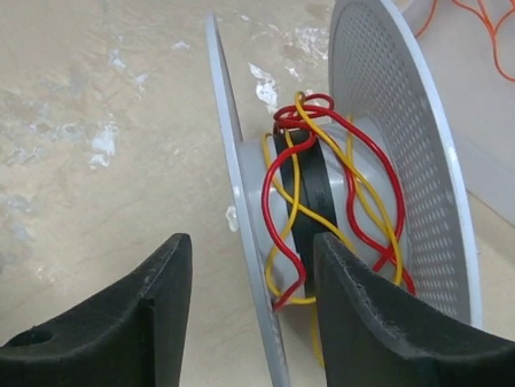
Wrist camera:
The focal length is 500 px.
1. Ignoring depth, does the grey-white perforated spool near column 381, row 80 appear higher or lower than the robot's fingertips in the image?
higher
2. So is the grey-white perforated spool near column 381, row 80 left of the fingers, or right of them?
right
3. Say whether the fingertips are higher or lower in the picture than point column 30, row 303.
higher
